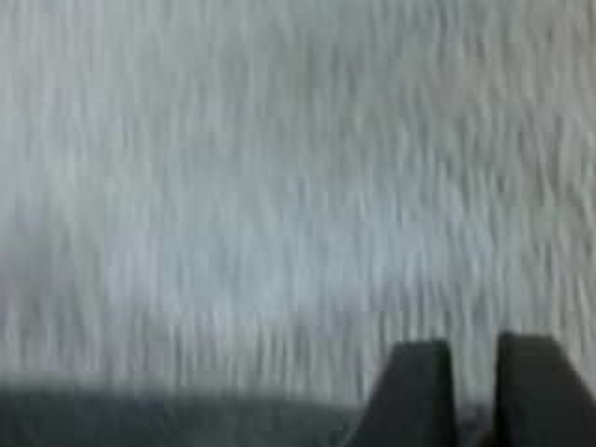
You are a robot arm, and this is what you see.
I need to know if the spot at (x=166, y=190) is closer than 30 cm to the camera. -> Yes
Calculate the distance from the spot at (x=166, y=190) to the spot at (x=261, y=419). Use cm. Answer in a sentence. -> The distance of the spot at (x=166, y=190) from the spot at (x=261, y=419) is about 4.3 cm.
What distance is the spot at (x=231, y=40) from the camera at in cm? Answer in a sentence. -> From the lens, the spot at (x=231, y=40) is about 19.0 cm away.
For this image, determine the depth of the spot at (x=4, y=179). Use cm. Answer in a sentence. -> Seen from the camera, the spot at (x=4, y=179) lies at a depth of 20.7 cm.
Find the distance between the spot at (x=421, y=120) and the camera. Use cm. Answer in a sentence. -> In this image, the depth of the spot at (x=421, y=120) is roughly 18.2 cm.
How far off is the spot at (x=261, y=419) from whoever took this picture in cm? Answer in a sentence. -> In this image, the depth of the spot at (x=261, y=419) is roughly 19.8 cm.
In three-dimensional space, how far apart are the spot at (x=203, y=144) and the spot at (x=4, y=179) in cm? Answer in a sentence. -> Measured point to point, the spot at (x=203, y=144) and the spot at (x=4, y=179) are 3.8 cm apart.
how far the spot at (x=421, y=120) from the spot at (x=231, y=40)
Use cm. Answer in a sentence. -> Measured point to point, the spot at (x=421, y=120) and the spot at (x=231, y=40) are 3.5 cm apart.
